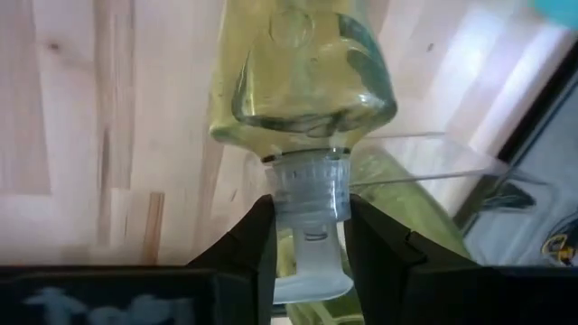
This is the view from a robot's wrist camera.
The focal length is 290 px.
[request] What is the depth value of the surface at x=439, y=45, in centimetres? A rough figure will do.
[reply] 26
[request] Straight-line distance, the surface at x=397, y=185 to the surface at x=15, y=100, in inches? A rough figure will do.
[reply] 12
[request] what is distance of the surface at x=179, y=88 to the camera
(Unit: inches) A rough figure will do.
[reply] 9
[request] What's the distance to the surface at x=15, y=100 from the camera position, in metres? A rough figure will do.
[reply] 0.20
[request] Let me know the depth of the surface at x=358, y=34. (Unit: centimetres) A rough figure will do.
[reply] 10
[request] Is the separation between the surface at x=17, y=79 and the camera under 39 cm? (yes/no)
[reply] yes
